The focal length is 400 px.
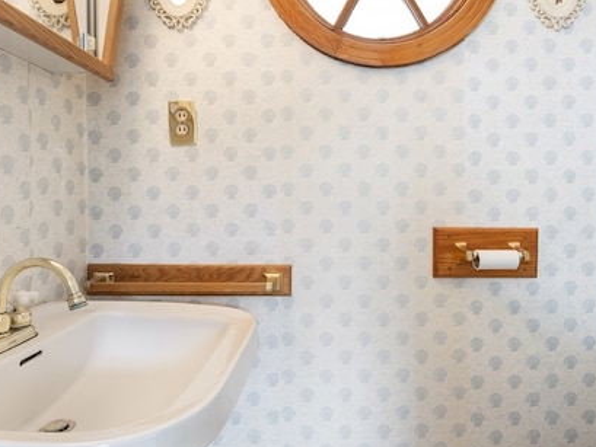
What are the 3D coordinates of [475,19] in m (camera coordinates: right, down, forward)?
(0.51, -0.58, 1.08)

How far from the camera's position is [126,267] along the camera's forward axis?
122cm

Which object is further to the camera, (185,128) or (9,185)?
(185,128)

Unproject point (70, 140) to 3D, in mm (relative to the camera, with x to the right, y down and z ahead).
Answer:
(-625, -235, 1163)

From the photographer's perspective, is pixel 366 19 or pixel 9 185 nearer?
pixel 9 185

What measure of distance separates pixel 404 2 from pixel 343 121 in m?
0.44

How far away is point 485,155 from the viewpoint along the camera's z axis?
1.12m

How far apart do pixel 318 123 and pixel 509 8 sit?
2.12 feet

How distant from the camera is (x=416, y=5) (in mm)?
1168

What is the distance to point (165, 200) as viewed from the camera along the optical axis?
1.21m

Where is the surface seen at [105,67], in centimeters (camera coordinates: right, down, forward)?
(-50, -41, 109)

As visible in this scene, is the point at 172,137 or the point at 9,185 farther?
the point at 172,137

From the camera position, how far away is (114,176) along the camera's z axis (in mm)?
1215

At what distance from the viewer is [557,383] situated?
1149 millimetres

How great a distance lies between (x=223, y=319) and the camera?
1.03m

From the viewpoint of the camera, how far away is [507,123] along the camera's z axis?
111 cm

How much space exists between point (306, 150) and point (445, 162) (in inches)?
16.0

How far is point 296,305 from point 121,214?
1.88 ft

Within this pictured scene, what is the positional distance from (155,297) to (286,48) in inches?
32.4

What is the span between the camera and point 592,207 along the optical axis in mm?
1109

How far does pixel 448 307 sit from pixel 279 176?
626 millimetres
